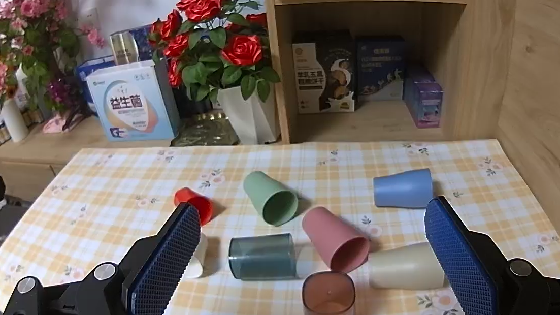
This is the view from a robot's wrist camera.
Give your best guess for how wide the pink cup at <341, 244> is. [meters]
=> 0.062
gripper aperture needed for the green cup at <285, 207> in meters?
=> 0.062
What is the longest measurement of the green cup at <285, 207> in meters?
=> 0.114
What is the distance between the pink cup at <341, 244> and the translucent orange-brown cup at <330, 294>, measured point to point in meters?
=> 0.083
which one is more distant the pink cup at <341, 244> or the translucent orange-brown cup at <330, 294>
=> pink cup
